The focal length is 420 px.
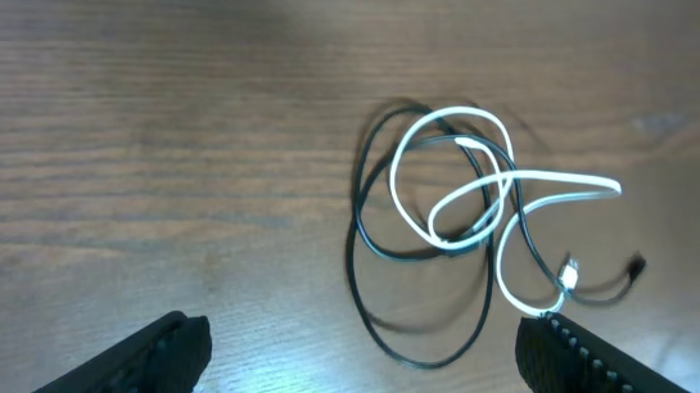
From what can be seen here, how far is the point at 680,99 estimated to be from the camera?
0.449 meters

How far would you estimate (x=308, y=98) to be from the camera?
0.317m

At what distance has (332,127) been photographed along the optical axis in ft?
1.052

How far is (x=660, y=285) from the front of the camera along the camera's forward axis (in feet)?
1.379

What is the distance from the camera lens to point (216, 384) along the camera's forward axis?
0.930 feet

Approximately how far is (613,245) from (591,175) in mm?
74

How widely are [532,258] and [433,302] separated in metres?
0.107

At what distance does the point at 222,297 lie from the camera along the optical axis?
288 mm

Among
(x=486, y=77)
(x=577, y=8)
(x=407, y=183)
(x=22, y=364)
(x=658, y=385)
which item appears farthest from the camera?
(x=577, y=8)

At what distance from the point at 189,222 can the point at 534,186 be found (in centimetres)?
29.5

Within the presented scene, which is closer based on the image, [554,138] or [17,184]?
[17,184]

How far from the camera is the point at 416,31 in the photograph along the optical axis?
35.0cm

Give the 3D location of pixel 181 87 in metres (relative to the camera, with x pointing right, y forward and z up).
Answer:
(-0.115, 0.289, 0.075)

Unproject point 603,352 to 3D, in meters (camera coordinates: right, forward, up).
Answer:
(0.046, 0.074, -0.028)

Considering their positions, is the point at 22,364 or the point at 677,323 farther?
the point at 677,323

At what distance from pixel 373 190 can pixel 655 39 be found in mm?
383

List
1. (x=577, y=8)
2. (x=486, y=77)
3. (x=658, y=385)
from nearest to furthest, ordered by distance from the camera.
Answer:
(x=658, y=385) → (x=486, y=77) → (x=577, y=8)

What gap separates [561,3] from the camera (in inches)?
15.93

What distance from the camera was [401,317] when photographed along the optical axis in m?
0.328

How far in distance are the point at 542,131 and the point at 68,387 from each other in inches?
15.79

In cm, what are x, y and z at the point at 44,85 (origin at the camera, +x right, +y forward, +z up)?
(-19.0, 26.4, 6.9)

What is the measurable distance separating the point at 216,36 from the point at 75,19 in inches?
3.40

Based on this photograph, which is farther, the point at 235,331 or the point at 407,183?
the point at 407,183
